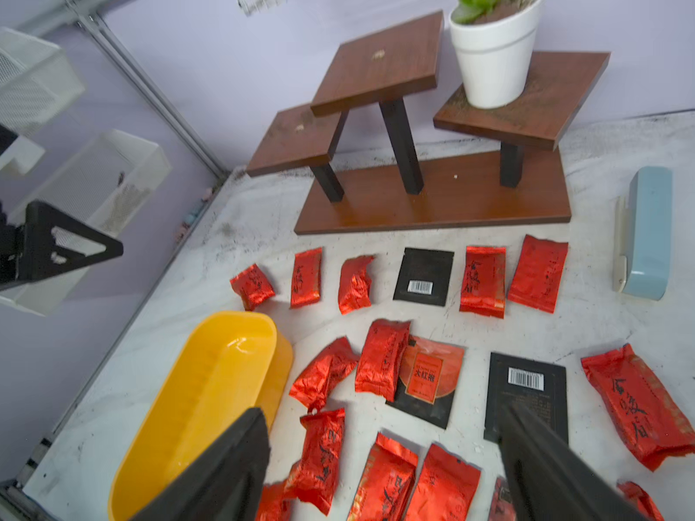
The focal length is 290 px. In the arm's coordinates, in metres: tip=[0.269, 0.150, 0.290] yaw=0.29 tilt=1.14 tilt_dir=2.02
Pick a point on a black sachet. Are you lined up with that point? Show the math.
Black sachet: at (526, 392)
Spot straight below the gripper: (467, 472)
Offset right in the image: about 0.073 m
Offset up in the image: about 0.068 m
Image right, in the arm's axes = (cos(yaw), sin(yaw)) = (cos(0.29), sin(0.29)) = (0.958, 0.286)
Image up, in the arm's axes = (-sin(yaw), cos(yaw)) = (-0.286, 0.958)
Move = offset right * image right + offset up * image up = 0.073 * (0.958, 0.286) + 0.068 * (-0.286, 0.958) = (0.050, 0.086) m
Goal = tip + move = (0.269, 0.150) + (0.050, 0.086) = (0.319, 0.236) m
Distance to move = sqrt(0.050^2 + 0.086^2) = 0.099 m
Lined up (within 0.02 m)? 0.099 >= 0.02, so no
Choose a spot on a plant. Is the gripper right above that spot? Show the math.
Plant: at (493, 59)
Spot straight below the gripper: (467, 472)
Offset right in the image: about 0.097 m
Offset up in the image: about 0.311 m
Image right, in the arm's axes = (cos(yaw), sin(yaw)) = (cos(0.29), sin(0.29)) = (0.958, 0.286)
Image up, in the arm's axes = (-sin(yaw), cos(yaw)) = (-0.286, 0.958)
Move = offset right * image right + offset up * image up = 0.097 * (0.958, 0.286) + 0.311 * (-0.286, 0.958) = (0.004, 0.326) m
Goal = tip + move = (0.269, 0.150) + (0.004, 0.326) = (0.273, 0.476) m
Distance to move = sqrt(0.004^2 + 0.326^2) = 0.326 m
Lined up (within 0.02 m)? 0.326 >= 0.02, so no
